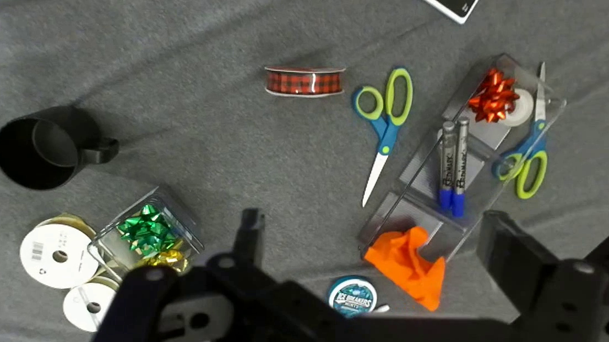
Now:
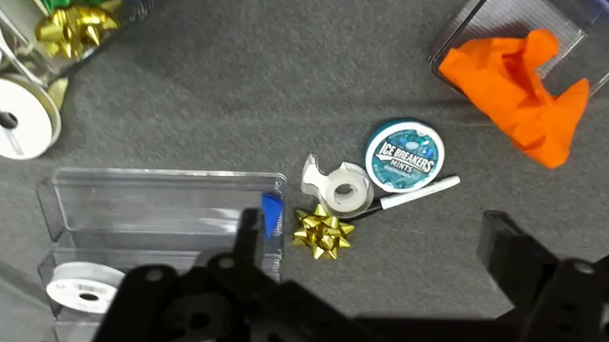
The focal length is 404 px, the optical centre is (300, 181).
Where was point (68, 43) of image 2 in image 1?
hidden
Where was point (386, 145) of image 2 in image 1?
[340, 294]
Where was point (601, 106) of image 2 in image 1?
[463, 255]
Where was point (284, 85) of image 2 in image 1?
[274, 264]
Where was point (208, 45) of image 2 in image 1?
[226, 248]
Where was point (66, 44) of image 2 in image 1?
hidden
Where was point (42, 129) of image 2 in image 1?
hidden
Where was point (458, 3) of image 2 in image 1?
[371, 212]
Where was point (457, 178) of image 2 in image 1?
[387, 306]
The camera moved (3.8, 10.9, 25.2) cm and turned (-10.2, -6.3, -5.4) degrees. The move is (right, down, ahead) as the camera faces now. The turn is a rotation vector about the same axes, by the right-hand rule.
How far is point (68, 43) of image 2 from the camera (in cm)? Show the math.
Same point in image 1: hidden, so can't triangulate
Depth ≈ 29.0 cm
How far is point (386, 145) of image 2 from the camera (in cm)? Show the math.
Same point in image 1: (340, 294)
Lens distortion: small
Corrected for the turn = (340, 294) rotated by (10.2, 6.3, 5.4) degrees = (376, 226)
Shift in y = 226 − 145 = 81 px
Pixels from centre = 226 − 181 = 45 px
Depth = (focal length × move down − pixels from centre × move ahead) / shift = (404 × 10.9 − 45 × 25.2) / 81 = (4403.6 − 1134) / 81 = 3269.6 / 81 = 40.4 cm
